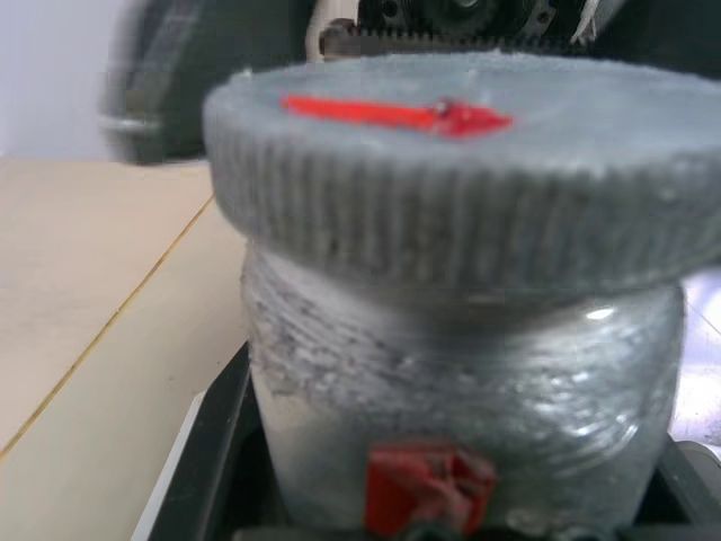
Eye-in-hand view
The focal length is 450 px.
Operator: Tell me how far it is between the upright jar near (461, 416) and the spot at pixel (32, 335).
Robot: about 36.1 centimeters
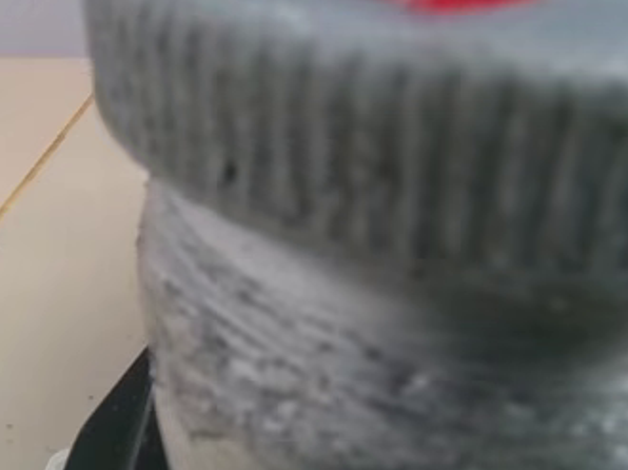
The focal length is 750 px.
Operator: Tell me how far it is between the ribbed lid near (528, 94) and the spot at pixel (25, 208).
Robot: about 40.4 centimeters
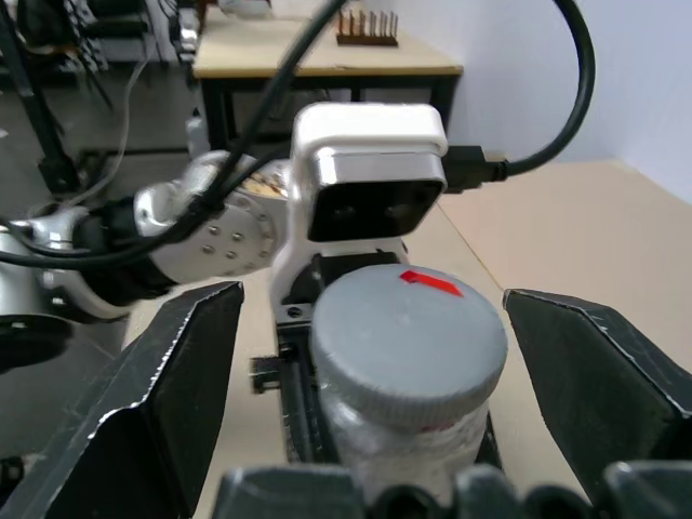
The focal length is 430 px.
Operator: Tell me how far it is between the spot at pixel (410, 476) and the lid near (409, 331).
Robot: about 3.4 centimeters
